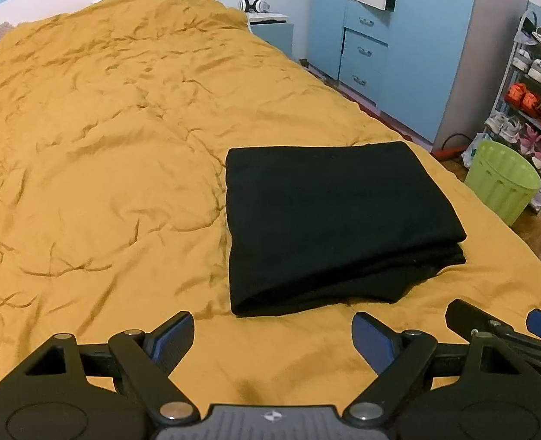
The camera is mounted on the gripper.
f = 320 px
Taking depth into account, what's the distance between the spot at (373, 16) and the spot at (138, 322)? Tell me briefly.
175.7 cm
Taking depth into account, what's the distance between the spot at (424, 177) and the spot at (46, 59)? Tell me briefly.
124.8 cm
Taking depth into account, what's the distance between the spot at (533, 274) and the spot at (186, 174)? Tell me briefly.
42.3 cm
Out of the spot at (46, 59) and the spot at (186, 174), which one is the farther away? Tell me briefly.
I'd go with the spot at (46, 59).
Which is further off, the spot at (373, 16) or the spot at (262, 198)? Tell me briefly.
The spot at (373, 16) lies farther out.
The spot at (138, 322) vs the spot at (533, 274): is the first one nearer the camera?
yes
